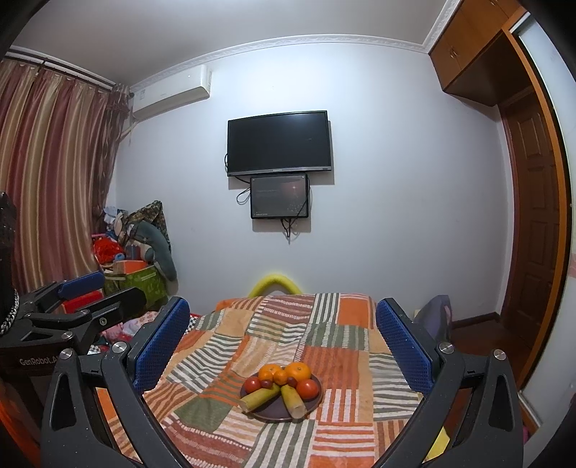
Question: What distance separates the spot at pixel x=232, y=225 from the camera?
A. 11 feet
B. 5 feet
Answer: B. 5 feet

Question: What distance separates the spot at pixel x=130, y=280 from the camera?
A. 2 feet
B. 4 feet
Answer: B. 4 feet

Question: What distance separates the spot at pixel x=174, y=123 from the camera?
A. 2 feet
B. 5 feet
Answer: B. 5 feet

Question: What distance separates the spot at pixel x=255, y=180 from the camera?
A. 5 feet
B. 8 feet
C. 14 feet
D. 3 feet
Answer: A. 5 feet

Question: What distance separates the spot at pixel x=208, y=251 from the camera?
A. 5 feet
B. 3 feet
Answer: A. 5 feet

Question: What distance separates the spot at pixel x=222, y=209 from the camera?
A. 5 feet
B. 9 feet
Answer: A. 5 feet

